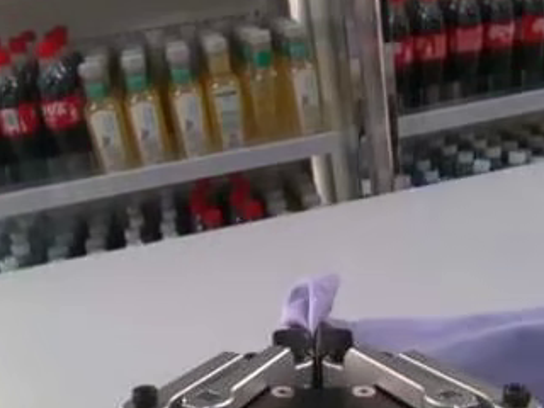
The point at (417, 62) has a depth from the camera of 105 centimetres.
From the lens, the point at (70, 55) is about 100 centimetres away.
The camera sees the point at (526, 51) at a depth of 108 centimetres.
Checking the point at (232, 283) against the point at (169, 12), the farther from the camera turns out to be the point at (169, 12).
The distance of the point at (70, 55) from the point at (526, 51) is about 87 centimetres.
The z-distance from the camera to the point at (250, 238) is 49 centimetres.
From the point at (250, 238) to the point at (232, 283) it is 7 centimetres.
